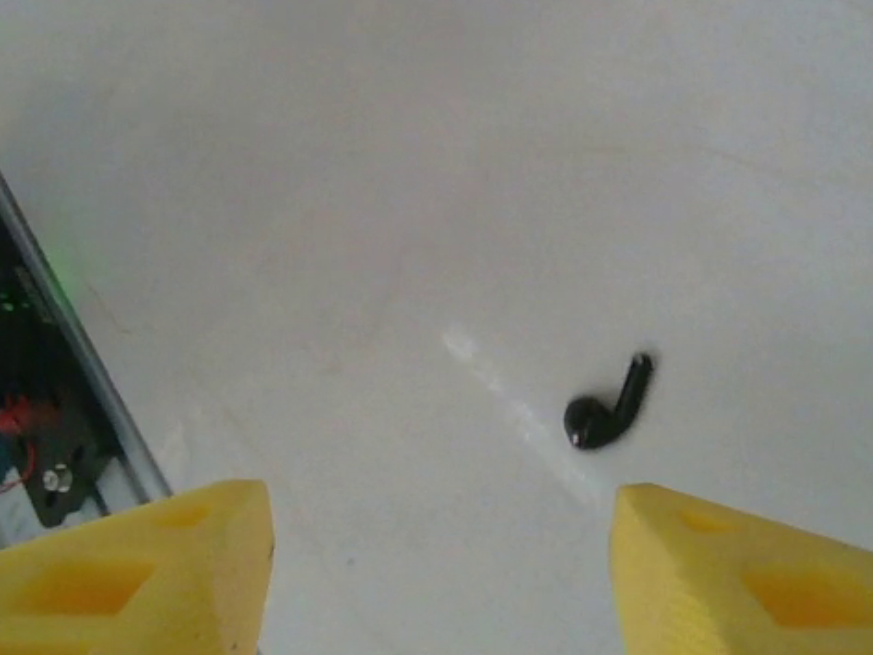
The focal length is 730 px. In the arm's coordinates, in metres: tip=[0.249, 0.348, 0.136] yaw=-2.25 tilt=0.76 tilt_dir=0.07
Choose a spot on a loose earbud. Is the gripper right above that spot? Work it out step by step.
Loose earbud: pixel (603, 424)
Where the gripper would land: (685, 404)
Offset right in the picture ≈ -0.021 m
Offset up in the picture ≈ -0.007 m
Picture right, in the arm's axes = (cos(yaw), sin(yaw)) = (cos(-2.25), sin(-2.25)) = (-0.628, -0.778)
Picture up, in the arm's axes = (-sin(yaw), cos(yaw)) = (0.778, -0.628)
Move = offset right · picture right + offset up · picture up = -0.021 · (-0.628, -0.778) + (-0.007) · (0.778, -0.628) = (0.008, 0.021) m
Target = tip + move = (0.249, 0.348) + (0.008, 0.021) = (0.257, 0.369) m
Distance to move = √(0.008² + 0.021²) = 0.022 m
Lined up (within 0.02 m)? 0.022 ≥ 0.02, so no
